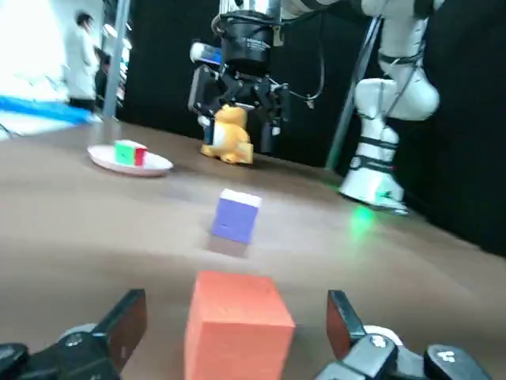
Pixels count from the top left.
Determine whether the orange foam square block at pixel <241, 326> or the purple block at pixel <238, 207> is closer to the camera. Looks like the orange foam square block.
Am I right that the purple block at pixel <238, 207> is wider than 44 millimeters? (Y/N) Y
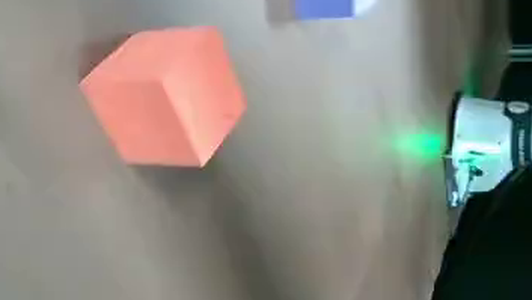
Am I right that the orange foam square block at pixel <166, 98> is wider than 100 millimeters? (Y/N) N
